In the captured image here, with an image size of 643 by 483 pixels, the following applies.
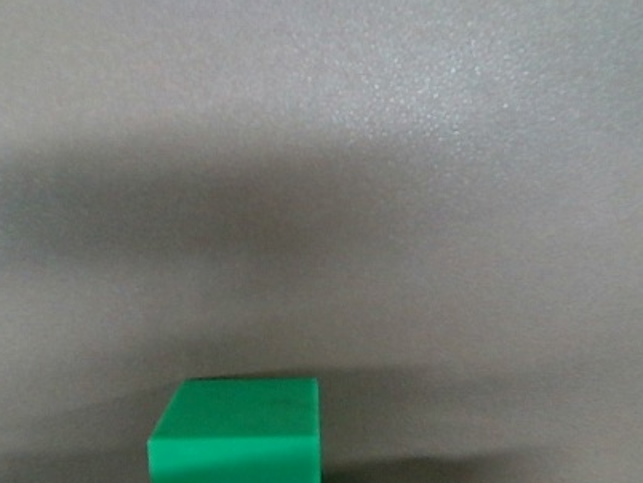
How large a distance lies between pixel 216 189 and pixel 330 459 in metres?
0.08

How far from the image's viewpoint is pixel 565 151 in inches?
5.88

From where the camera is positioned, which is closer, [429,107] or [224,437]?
[224,437]

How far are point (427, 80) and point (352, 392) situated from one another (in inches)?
3.11

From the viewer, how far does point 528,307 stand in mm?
155

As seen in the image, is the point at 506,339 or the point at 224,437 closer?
the point at 224,437

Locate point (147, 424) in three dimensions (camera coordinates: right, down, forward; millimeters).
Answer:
(-45, 48, 159)

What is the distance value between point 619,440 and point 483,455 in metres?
0.04

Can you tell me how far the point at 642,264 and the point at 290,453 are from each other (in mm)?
98

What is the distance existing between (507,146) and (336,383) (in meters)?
0.07

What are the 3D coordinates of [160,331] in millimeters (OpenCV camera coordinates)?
(-41, 23, 155)

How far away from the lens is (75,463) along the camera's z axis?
160 millimetres

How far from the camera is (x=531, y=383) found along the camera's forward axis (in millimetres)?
158

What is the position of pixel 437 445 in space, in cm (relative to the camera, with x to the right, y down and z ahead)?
(3.1, 5.4, 16.0)

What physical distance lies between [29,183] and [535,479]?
0.15 meters

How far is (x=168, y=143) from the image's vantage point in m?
0.15

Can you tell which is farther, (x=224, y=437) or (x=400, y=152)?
(x=400, y=152)

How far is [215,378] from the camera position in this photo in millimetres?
157

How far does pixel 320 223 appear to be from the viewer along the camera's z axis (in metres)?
0.15

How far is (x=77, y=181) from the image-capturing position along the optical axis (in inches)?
5.87

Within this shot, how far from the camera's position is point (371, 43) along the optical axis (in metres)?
0.14
